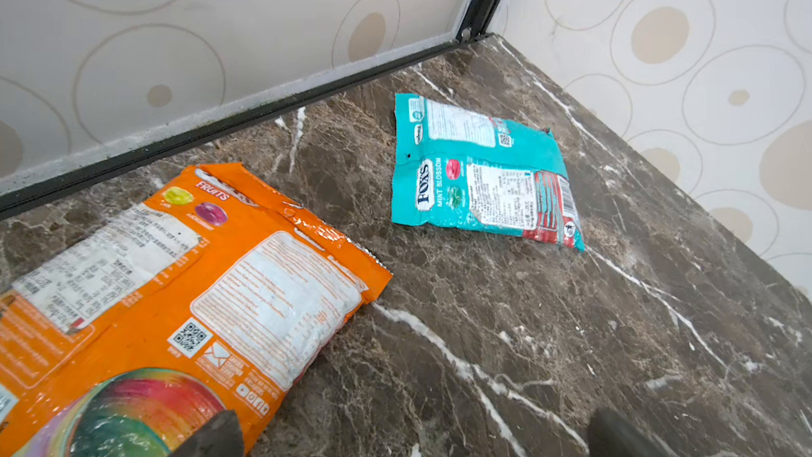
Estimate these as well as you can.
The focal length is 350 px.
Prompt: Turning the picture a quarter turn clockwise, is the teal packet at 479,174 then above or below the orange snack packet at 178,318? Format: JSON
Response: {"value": "below"}

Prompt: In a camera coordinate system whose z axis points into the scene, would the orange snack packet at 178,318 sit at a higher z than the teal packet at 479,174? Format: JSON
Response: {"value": "no"}

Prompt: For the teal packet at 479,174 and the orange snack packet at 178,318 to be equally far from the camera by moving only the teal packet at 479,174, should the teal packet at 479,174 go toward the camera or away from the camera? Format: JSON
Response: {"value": "toward the camera"}

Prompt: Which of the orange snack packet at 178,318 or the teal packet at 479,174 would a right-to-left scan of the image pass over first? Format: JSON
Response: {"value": "the teal packet"}

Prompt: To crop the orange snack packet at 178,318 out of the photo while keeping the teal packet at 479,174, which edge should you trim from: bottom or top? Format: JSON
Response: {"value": "bottom"}

